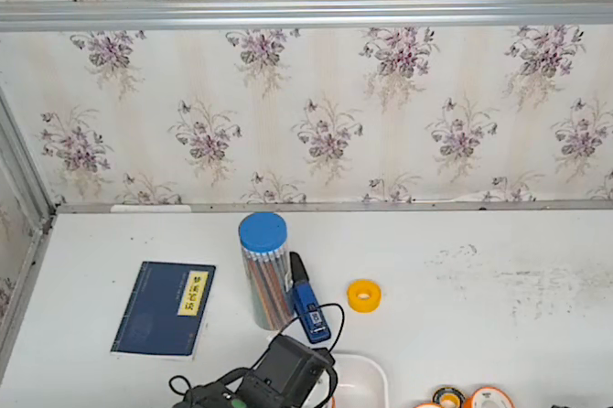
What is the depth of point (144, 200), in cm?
126.0
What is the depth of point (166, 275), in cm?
112.1
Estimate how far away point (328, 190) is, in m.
1.25
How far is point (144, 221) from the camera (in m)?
1.26
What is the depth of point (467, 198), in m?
1.28
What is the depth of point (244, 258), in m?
0.94
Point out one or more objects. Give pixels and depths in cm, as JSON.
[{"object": "dark blue book", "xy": [168, 301], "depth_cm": 108.7}, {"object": "yellow tape roll", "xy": [364, 296], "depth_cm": 110.3}, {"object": "blue-lidded pencil tube", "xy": [264, 236], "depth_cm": 93.5}]
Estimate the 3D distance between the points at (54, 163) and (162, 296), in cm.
33.8
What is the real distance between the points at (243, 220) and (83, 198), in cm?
48.1
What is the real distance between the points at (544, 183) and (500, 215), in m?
0.11
